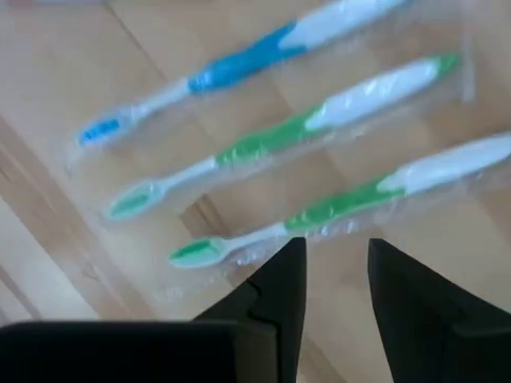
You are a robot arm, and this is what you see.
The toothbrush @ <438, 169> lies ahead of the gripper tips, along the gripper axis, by 5 cm.
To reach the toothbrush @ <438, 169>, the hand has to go right.
